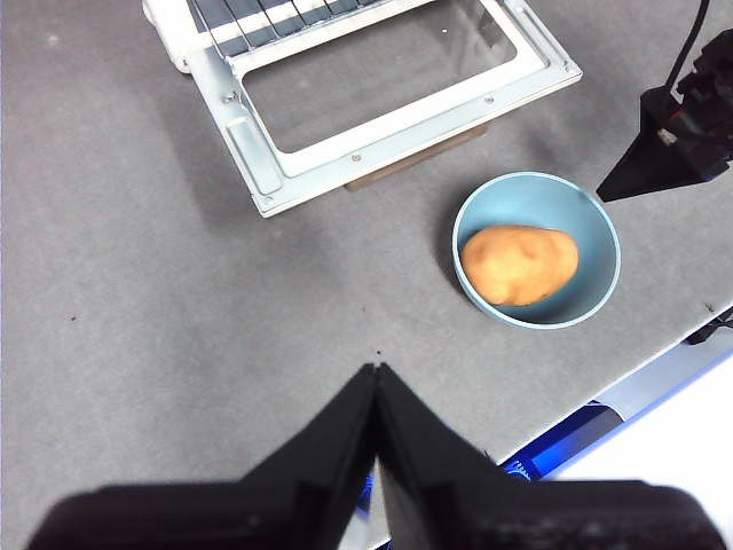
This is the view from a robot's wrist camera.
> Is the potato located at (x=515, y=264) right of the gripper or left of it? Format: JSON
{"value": "right"}
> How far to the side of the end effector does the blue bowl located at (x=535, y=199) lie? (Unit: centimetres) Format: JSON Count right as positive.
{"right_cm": 12.5}
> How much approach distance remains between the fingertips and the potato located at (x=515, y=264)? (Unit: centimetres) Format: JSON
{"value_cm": 23.5}
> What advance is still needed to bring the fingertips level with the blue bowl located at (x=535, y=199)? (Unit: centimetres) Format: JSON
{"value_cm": 29.9}
